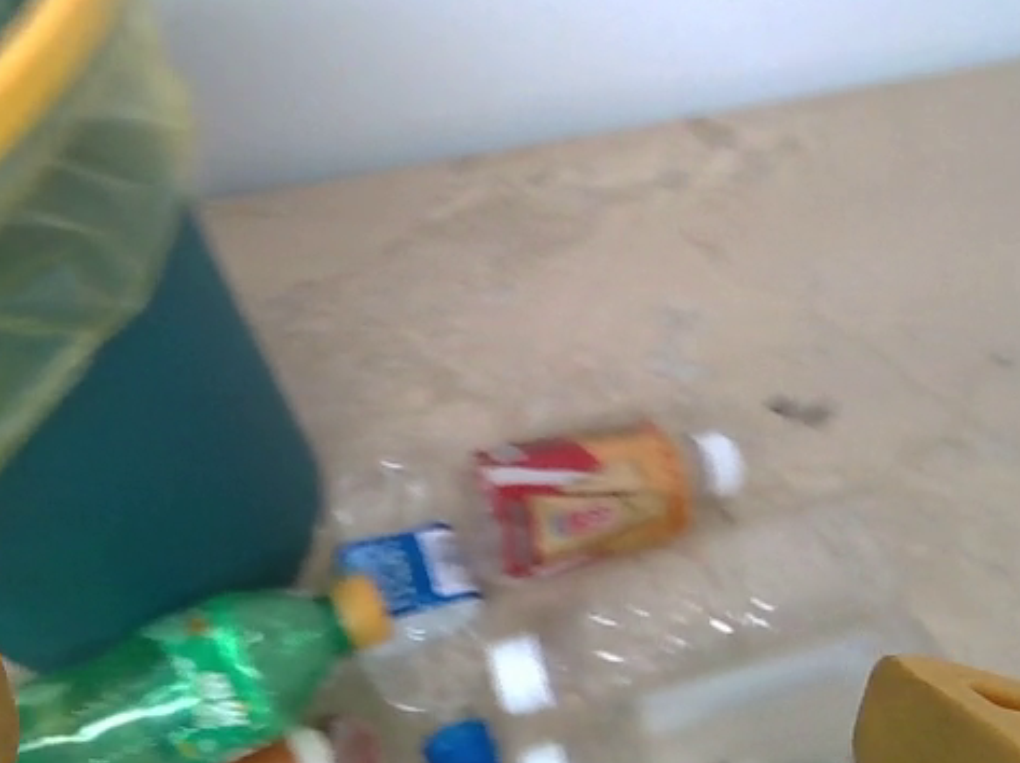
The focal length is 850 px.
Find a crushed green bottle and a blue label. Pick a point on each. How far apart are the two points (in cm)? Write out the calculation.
Crushed green bottle: at (210, 684), depth ≈ 32.5 cm
Blue label: at (417, 567), depth ≈ 39.6 cm
Gap in the image plane ≈ 8.4 cm
Depth gap = 39.6 - 32.5 = 7.1 cm
Total distance = √(gap in the image plane² + depth gap²) = √(8.4² + 7.1²) = 11.0 cm
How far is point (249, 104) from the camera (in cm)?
65.7
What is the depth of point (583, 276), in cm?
54.2
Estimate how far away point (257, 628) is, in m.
0.339
